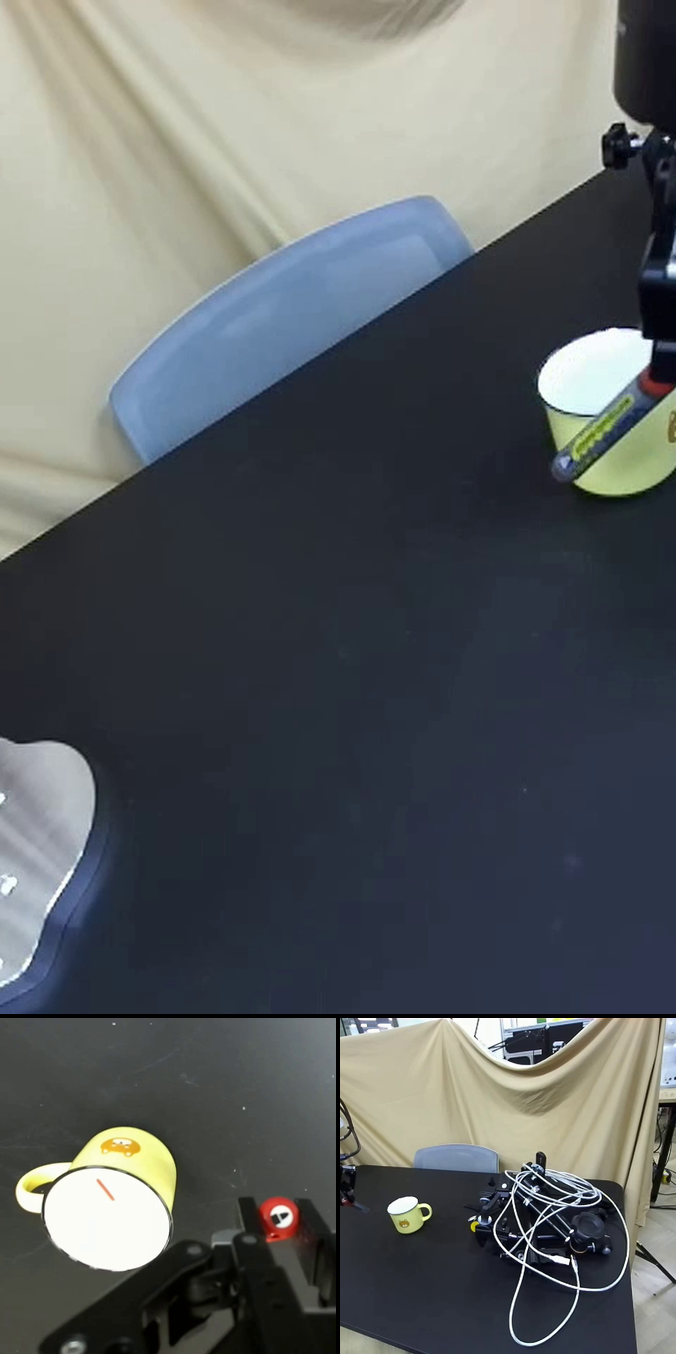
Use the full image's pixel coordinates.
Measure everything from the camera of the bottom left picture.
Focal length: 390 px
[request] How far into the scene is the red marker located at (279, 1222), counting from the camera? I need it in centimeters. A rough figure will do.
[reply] 15 centimeters.
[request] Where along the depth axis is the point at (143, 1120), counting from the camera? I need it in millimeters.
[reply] 336 millimeters.
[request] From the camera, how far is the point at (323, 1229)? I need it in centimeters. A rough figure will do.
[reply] 13 centimeters.
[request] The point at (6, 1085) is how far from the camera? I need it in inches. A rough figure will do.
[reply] 13 inches.
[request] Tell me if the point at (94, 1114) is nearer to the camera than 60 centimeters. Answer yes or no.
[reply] Yes.
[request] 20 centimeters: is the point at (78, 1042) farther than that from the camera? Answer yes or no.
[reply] Yes.
